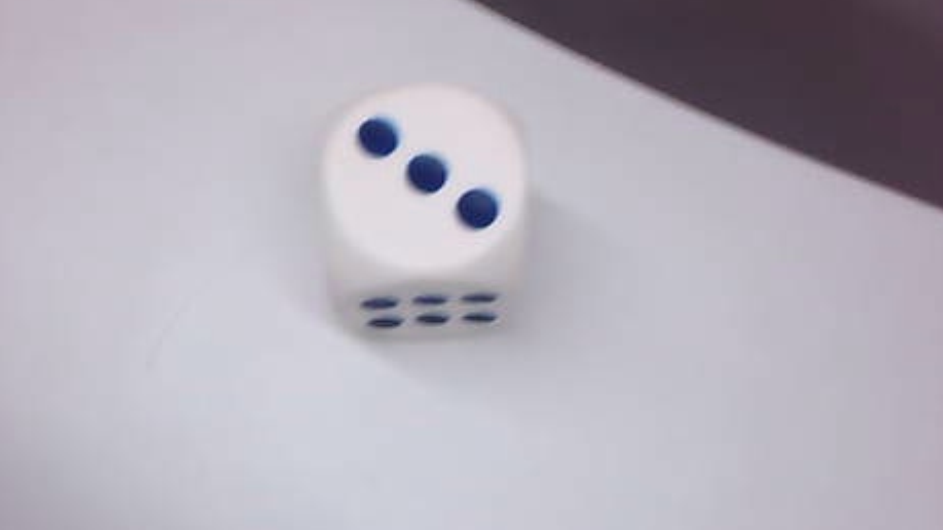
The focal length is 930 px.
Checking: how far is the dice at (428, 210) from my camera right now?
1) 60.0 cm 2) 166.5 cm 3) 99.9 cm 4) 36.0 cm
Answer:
4
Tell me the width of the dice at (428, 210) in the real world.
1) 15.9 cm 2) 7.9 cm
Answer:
2
